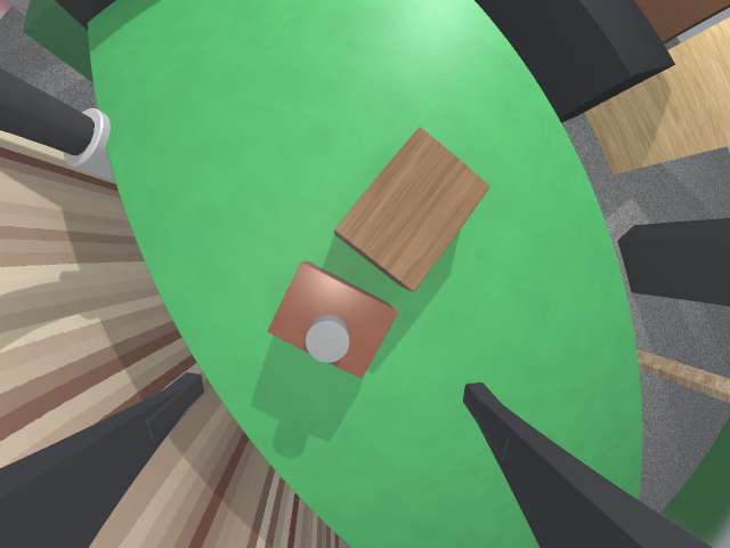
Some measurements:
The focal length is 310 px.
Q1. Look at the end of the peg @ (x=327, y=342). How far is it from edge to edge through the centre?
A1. 3.7 centimetres

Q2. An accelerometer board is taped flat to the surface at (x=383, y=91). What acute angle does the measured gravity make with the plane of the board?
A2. 90 deg

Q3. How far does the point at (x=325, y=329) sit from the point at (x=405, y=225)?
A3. 11.9 centimetres

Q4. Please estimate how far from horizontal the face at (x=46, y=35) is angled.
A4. 90 deg

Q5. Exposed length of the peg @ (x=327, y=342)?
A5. 2.7 centimetres

